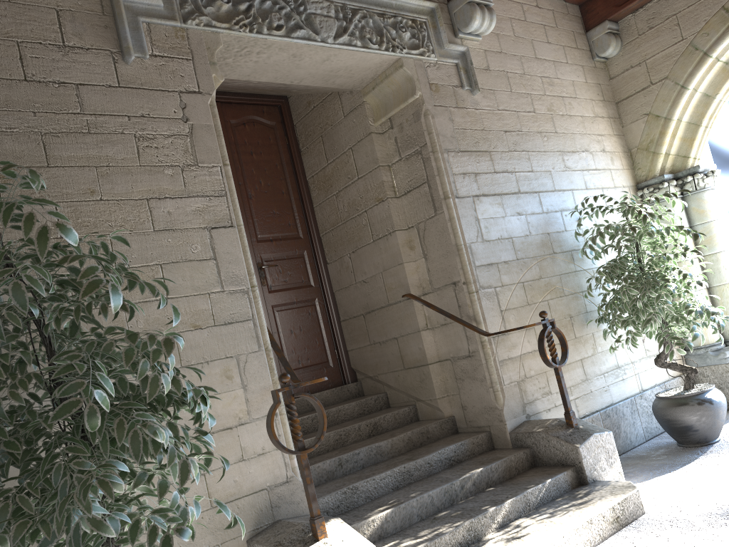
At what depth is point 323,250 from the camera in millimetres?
4371

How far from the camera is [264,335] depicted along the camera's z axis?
8.78 feet

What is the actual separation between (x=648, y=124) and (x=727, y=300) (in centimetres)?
138

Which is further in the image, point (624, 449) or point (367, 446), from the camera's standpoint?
point (624, 449)

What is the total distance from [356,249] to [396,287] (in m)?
0.44

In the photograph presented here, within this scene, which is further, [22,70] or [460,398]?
[460,398]

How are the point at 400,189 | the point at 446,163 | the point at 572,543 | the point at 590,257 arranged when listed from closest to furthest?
the point at 572,543 < the point at 446,163 < the point at 400,189 < the point at 590,257

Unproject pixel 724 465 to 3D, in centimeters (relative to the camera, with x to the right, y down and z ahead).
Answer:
(184, 83, 322)

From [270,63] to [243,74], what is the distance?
161 mm

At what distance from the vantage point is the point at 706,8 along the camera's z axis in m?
4.21

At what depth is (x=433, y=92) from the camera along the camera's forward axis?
3.61 metres

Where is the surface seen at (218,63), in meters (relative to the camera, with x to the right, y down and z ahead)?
(-0.72, -1.18, 3.10)

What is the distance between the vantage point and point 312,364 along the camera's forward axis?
4.17 meters

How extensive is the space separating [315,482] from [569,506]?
1189 mm

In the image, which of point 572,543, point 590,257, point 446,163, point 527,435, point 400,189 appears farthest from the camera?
point 590,257

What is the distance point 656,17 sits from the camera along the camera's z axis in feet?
14.7

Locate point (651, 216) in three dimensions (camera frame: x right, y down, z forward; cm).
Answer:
(163, -49, 358)

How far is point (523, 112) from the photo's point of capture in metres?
4.08

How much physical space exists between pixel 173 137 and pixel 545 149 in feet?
8.29

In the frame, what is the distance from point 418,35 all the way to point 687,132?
7.42ft

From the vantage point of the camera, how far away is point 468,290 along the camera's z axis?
3.49m

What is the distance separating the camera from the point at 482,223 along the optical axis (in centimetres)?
362
